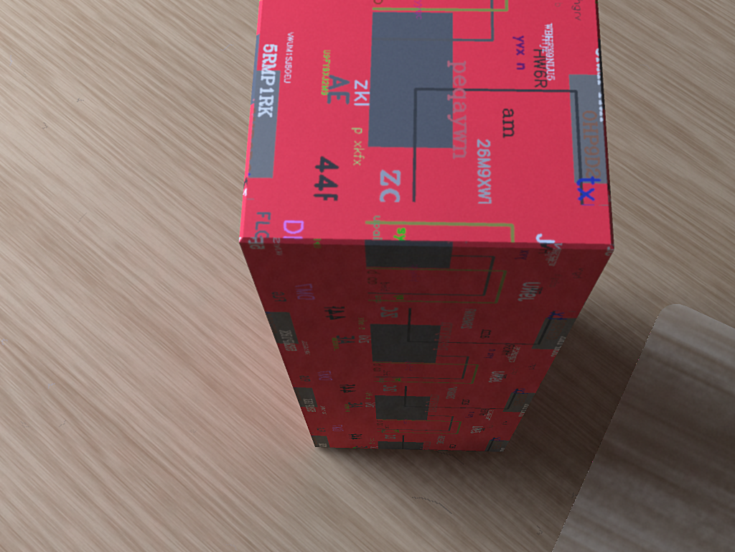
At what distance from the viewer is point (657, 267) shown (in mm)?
389

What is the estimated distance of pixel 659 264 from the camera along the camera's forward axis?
1.279ft

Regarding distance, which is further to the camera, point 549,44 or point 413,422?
point 413,422

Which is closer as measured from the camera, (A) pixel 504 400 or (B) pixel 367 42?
(B) pixel 367 42

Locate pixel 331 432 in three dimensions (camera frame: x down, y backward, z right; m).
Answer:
(0.055, -0.340, -0.013)

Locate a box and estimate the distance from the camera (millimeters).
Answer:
(424,208), 184 millimeters

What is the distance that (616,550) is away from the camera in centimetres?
35.0

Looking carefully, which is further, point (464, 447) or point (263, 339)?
point (263, 339)

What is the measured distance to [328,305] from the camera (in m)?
0.215

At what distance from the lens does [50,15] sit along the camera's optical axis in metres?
0.440

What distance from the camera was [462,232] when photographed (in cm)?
18.2

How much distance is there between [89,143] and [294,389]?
0.610 feet

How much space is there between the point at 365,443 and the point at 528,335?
0.140m

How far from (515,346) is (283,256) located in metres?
0.076

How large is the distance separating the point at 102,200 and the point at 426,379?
0.641 ft

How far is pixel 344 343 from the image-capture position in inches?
9.51

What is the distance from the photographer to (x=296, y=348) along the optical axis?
0.247 metres

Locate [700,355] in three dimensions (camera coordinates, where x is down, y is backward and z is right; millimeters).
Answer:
(31, -375, 129)
